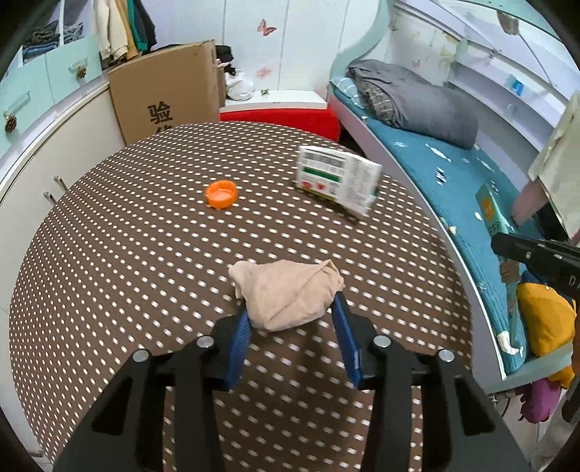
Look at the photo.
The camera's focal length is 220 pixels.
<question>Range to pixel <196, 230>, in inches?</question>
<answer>approx. 7.5 in</answer>
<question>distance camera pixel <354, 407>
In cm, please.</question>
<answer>approx. 11.7 cm</answer>
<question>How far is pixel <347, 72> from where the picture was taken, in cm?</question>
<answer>approx. 122.5 cm</answer>
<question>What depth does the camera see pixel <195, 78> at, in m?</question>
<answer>approx. 0.643 m</answer>
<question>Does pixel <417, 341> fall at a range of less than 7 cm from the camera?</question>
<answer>no</answer>
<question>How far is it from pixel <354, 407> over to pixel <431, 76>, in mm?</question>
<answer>approx. 2261 mm</answer>
